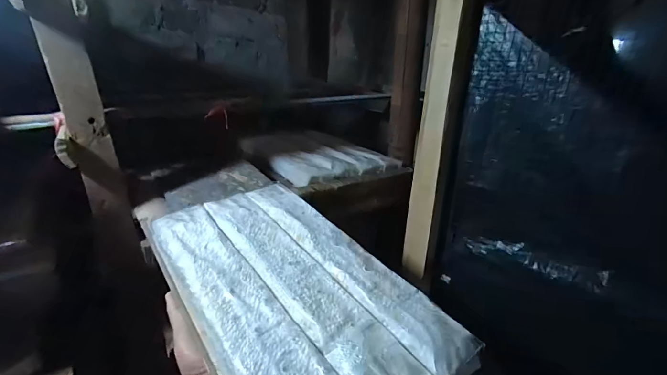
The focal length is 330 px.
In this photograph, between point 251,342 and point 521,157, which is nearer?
point 251,342

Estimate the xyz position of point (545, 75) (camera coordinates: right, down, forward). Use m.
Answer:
(0.312, -0.165, 0.489)

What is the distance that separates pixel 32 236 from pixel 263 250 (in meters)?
0.390

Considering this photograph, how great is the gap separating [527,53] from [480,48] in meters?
0.071

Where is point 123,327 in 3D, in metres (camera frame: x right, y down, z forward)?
(-0.409, 0.272, 0.648)

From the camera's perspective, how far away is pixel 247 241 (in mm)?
407

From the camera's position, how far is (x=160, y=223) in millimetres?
425

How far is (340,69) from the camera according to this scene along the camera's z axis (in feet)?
4.421

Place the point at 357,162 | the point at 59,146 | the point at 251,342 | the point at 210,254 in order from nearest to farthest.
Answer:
the point at 251,342 < the point at 210,254 < the point at 59,146 < the point at 357,162

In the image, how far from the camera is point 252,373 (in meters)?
0.262

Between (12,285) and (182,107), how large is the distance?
17.75 inches

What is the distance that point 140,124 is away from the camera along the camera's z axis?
0.698 m

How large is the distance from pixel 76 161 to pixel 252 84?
93.9 centimetres

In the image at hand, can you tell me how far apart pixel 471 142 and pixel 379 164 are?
0.724 ft

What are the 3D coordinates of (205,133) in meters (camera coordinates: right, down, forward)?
(-0.320, -0.135, 0.831)

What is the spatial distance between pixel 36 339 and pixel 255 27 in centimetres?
109.5

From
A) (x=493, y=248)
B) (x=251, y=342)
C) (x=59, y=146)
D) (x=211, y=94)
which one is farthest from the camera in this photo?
(x=211, y=94)

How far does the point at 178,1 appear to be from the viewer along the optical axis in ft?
3.456

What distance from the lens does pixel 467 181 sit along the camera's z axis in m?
0.602

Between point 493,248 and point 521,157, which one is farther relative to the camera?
point 493,248

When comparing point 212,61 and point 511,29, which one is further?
point 212,61

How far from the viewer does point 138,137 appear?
0.705 m

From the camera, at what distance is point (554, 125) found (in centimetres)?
49.3
